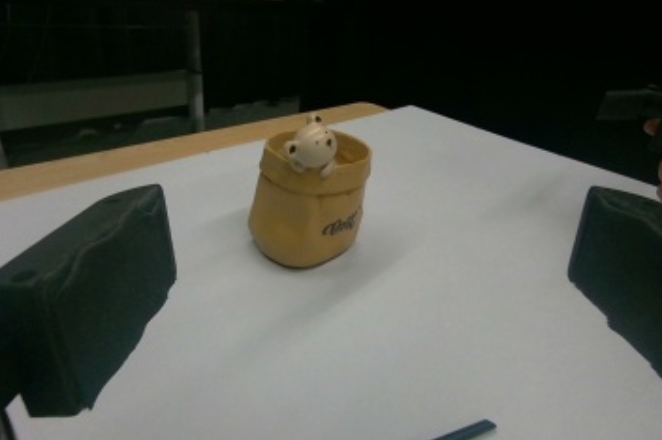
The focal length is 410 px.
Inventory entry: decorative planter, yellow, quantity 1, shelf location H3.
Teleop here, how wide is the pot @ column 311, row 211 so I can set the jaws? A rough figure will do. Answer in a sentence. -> I'd say 7cm.
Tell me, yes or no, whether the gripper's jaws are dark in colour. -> Yes, they are.
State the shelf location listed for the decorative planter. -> The decorative planter's shelf location is H3.
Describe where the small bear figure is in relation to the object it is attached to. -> The small bear figure is on the rim of the yellow sack-shaped pot.
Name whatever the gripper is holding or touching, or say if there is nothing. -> Nothing, the jaws are empty.
